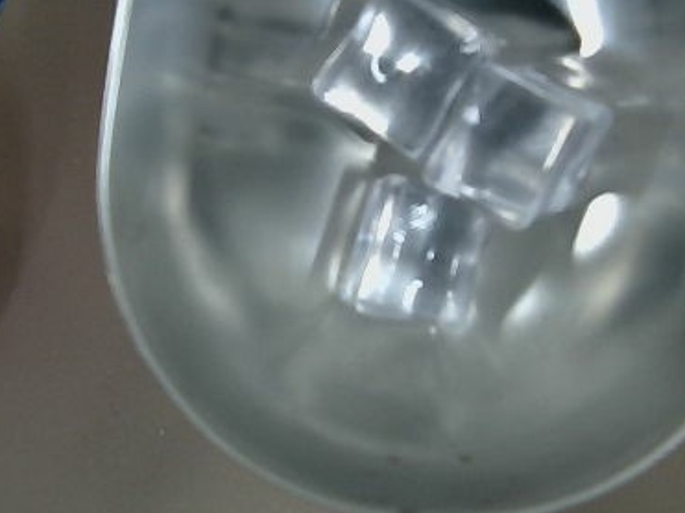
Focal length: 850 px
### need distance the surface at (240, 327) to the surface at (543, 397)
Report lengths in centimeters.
It's about 6.4 centimeters.

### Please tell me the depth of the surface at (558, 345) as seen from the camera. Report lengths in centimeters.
About 17.6 centimeters.

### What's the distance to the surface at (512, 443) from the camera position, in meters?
Maybe 0.155 meters.

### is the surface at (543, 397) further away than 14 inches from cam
no

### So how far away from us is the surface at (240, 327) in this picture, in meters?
0.183 meters from the camera.

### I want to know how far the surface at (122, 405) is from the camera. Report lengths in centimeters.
It's about 33.9 centimeters away.

